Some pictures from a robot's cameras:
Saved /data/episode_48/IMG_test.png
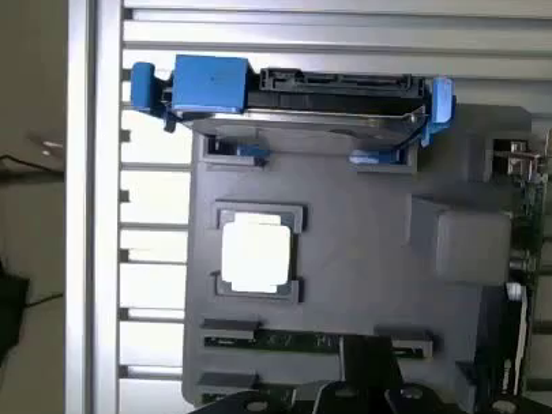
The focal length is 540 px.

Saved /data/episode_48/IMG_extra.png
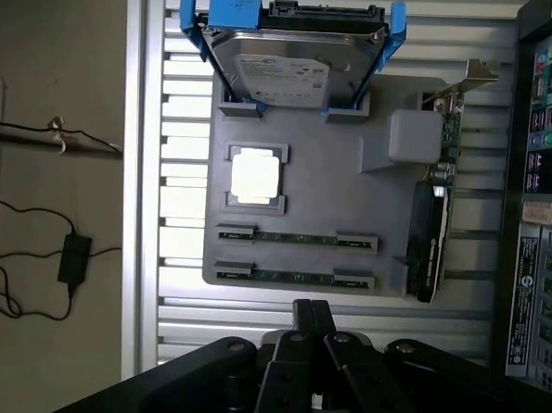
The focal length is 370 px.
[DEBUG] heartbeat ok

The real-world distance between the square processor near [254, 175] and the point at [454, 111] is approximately 16.8 centimetres.
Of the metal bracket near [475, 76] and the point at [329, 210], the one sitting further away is the point at [329, 210].
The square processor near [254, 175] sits 32.8 centimetres from the camera.
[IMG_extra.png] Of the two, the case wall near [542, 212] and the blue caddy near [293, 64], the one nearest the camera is the blue caddy.
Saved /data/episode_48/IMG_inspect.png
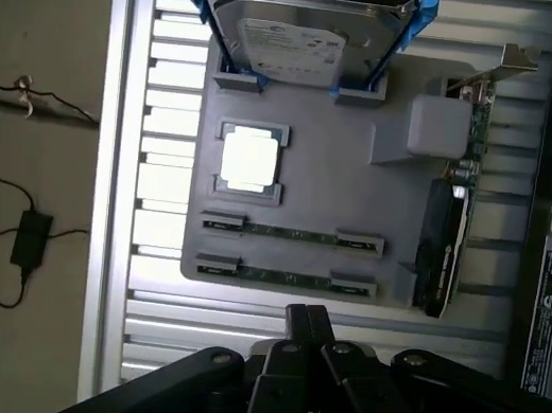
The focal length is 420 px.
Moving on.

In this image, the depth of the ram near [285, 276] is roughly 34.6 centimetres.
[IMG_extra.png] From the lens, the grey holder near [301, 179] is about 33.9 centimetres away.
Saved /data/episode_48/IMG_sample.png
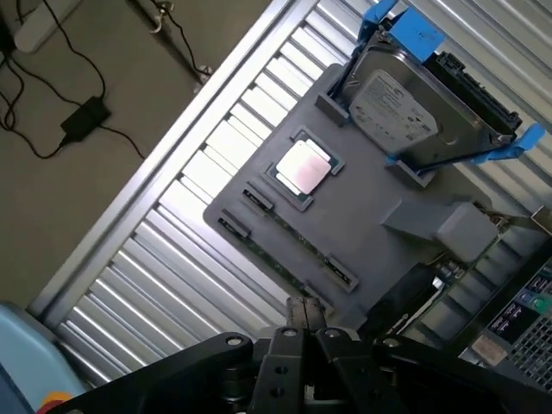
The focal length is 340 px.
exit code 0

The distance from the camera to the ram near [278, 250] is 34.4 centimetres.
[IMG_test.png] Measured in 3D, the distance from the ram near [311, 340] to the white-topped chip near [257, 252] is 6.7 centimetres.
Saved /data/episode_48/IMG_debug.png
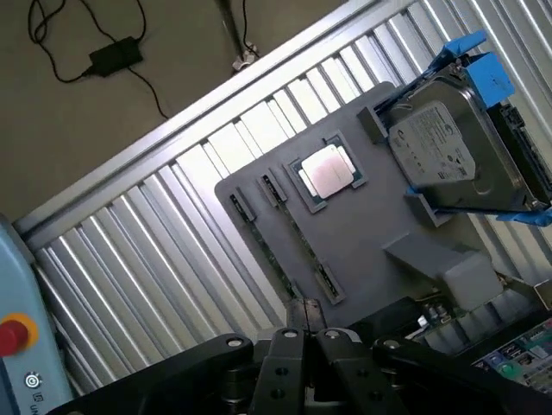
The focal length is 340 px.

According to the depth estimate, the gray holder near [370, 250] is 34.1 centimetres from the camera.
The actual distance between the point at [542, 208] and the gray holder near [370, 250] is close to 16.5 centimetres.
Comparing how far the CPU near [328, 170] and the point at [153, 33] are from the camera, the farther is the point at [153, 33].
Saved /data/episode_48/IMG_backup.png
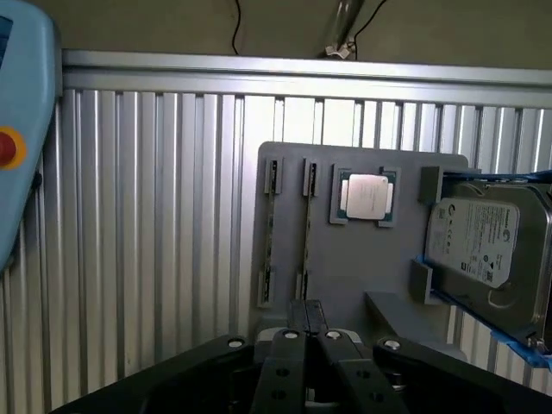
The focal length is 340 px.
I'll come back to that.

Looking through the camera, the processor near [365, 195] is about 32.1 centimetres away.
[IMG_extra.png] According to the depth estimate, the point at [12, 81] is 124.5 centimetres from the camera.
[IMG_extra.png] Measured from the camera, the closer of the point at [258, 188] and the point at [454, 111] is the point at [454, 111].
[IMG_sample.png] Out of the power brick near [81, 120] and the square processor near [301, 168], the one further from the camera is the power brick.
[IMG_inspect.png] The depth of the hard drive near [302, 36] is 22.8 centimetres.
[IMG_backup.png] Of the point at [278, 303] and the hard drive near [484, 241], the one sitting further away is the point at [278, 303].
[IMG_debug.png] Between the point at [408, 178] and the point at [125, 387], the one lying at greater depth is the point at [408, 178].
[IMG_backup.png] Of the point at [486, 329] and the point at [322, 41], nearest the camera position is the point at [486, 329].
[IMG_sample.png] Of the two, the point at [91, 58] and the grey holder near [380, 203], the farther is the point at [91, 58].
